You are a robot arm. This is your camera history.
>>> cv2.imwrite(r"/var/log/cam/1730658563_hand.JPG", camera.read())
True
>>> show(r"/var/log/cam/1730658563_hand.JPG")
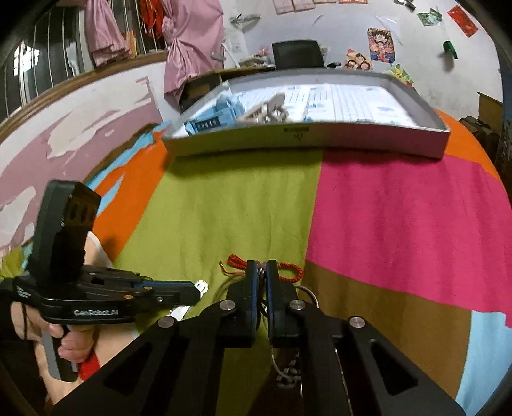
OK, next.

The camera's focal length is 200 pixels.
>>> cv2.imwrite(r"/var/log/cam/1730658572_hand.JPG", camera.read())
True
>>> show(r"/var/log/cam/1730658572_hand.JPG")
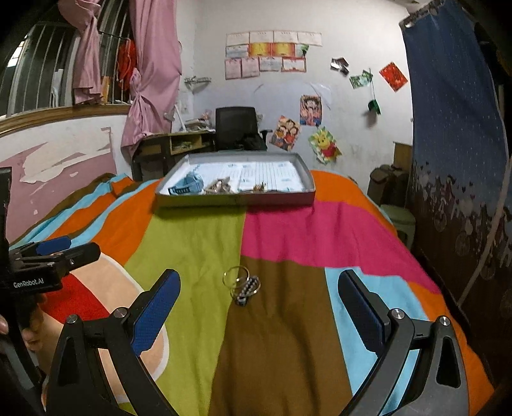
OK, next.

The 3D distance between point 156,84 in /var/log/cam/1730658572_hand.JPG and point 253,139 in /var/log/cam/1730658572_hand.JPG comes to 106.5 centimetres.
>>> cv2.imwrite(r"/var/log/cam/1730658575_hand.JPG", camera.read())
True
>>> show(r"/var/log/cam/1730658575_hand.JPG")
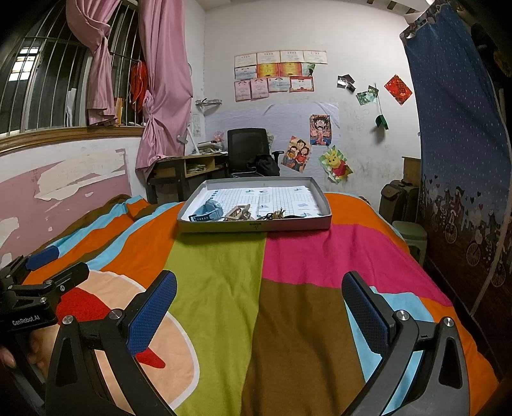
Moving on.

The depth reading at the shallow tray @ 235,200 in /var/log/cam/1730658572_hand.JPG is 38.9 centimetres.
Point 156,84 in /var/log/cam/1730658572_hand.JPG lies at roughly 128.2 centimetres from the camera.
